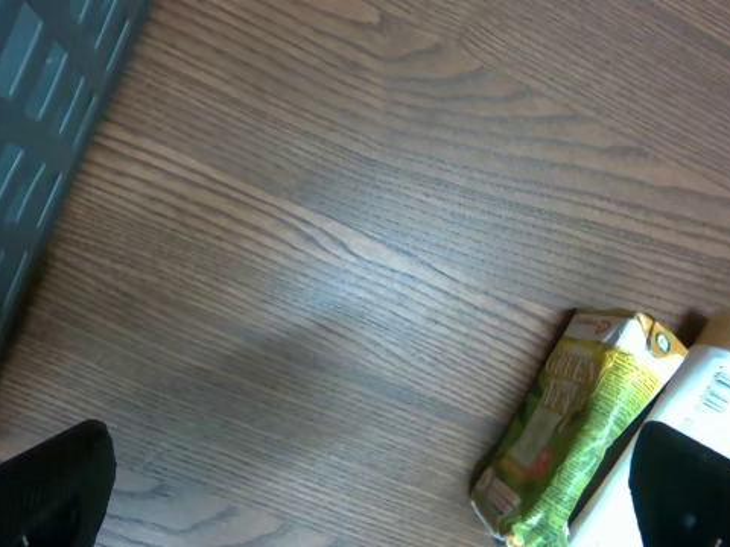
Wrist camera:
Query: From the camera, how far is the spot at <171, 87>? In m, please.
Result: It's roughly 0.260 m from the lens.
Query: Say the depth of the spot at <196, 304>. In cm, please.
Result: Somewhere near 26.0 cm.
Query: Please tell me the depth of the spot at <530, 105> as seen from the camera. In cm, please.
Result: Approximately 29.6 cm.
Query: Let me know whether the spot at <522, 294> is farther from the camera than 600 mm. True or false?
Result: False.
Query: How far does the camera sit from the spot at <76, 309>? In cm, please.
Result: It's roughly 24.9 cm from the lens.
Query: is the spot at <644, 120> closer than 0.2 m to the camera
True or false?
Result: False.
